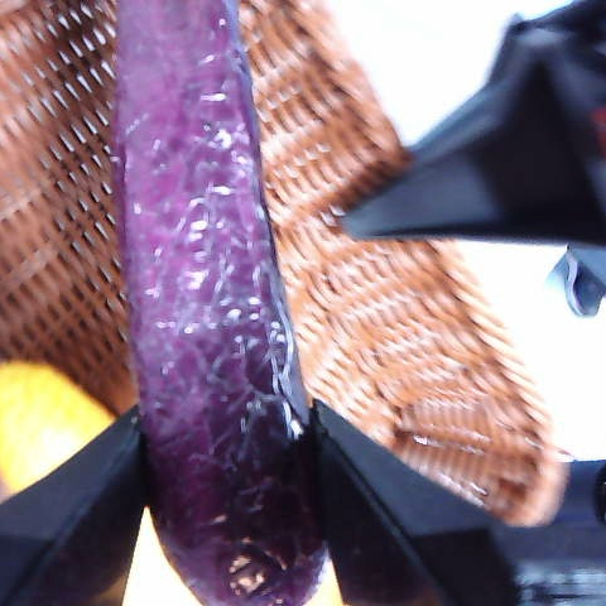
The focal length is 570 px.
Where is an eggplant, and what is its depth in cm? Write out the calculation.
Pixel: (222, 394)
Opposite edges: (131, 312), (283, 293)
Size in pixels = √((283 − 131)² + (312 − 293)²) = 153 px
Real size ≈ 3.0 cm
Depth = focal length × real size ÷ size in pixels = 570 × 3.0 ÷ 153 = 11.2 cm
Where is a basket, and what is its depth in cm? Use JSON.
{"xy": [418, 341], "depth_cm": 24.6}
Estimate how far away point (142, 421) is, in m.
0.109
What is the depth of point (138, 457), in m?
0.103
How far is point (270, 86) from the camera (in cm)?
23.0
